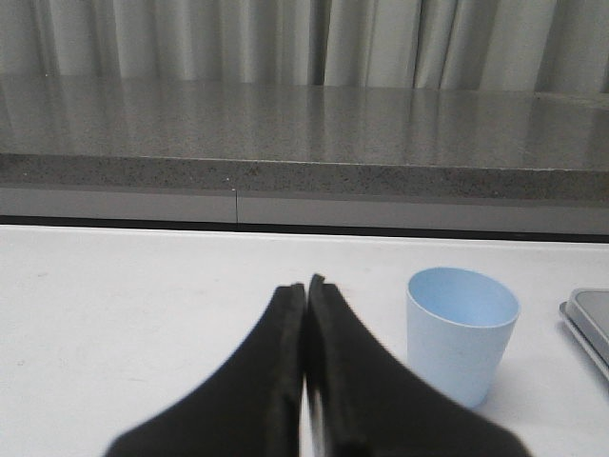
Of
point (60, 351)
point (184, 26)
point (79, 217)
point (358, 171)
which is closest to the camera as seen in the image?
point (60, 351)

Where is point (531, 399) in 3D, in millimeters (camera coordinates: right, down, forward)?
(169, 143, 352)

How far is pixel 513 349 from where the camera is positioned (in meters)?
0.404

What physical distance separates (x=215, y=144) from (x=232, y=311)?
26.2 centimetres

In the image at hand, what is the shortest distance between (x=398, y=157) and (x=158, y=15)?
791 mm

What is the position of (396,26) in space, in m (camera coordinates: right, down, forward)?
(0.209, -0.416, 1.079)

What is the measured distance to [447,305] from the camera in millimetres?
372

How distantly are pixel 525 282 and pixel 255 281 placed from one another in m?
0.290

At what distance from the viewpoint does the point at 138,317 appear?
1.411 ft

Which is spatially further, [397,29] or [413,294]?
[397,29]

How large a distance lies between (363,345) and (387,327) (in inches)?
14.17

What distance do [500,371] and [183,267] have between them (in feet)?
1.078

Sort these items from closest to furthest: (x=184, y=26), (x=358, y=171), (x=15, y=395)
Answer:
(x=15, y=395) < (x=358, y=171) < (x=184, y=26)

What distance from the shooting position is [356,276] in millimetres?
506

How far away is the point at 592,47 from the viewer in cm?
112.3

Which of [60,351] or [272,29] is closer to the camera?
[60,351]

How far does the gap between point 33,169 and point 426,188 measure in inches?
18.80

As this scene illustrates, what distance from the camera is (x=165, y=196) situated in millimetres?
591

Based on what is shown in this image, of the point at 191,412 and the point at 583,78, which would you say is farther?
the point at 583,78

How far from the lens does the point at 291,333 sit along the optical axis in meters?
0.093

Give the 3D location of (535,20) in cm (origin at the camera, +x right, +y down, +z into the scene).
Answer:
(53.2, -43.2, 108.9)

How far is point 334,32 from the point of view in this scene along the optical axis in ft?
3.558

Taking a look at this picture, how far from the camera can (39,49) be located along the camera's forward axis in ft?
3.742
